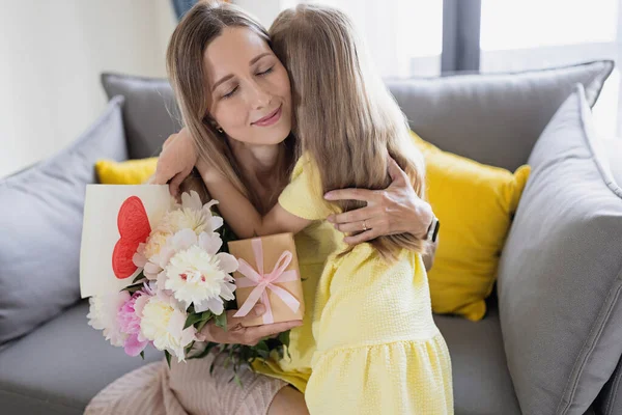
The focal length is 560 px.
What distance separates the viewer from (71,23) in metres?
2.44

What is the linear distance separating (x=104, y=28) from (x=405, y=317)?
2212 millimetres

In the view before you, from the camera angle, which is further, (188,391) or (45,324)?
(45,324)

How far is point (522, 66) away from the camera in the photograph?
1903mm

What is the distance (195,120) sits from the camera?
1.05 metres

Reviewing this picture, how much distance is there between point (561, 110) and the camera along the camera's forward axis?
4.50ft

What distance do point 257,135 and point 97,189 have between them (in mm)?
292

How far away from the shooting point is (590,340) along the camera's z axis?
0.90m

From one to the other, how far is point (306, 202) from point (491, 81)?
838mm

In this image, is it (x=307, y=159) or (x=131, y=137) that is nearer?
(x=307, y=159)

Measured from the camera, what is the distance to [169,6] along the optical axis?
2607 millimetres

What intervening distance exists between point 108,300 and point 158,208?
19 centimetres

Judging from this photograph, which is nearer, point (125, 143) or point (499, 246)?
point (499, 246)

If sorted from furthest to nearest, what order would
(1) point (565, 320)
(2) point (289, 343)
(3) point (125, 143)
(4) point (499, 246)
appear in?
(3) point (125, 143) > (4) point (499, 246) > (2) point (289, 343) > (1) point (565, 320)

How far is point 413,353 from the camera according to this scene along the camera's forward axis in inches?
35.8

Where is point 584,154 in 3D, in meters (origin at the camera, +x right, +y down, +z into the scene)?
(0.56, -0.11, 1.14)

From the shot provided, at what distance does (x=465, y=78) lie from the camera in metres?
1.60

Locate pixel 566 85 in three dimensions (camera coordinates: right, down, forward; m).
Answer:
(0.68, -0.33, 1.48)

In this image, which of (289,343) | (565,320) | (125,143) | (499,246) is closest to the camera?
(565,320)

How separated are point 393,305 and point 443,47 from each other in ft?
4.58

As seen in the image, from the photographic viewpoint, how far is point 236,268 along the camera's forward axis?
3.05 feet

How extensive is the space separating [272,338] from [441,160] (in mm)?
643

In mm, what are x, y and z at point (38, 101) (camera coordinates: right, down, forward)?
(-1173, -458, 2395)
